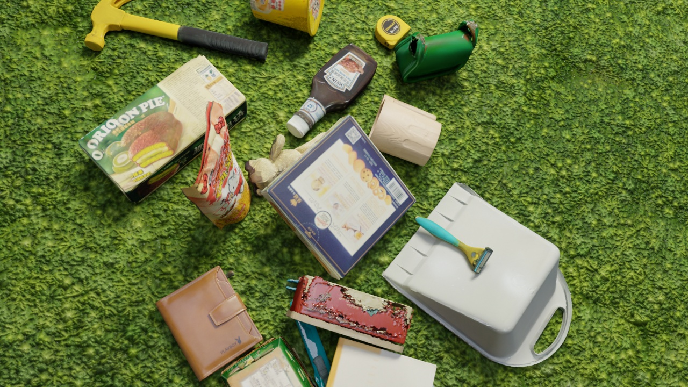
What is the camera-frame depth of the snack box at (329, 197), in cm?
76.5
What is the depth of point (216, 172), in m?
0.660
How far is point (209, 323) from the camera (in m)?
0.705
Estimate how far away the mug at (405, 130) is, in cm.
84.2
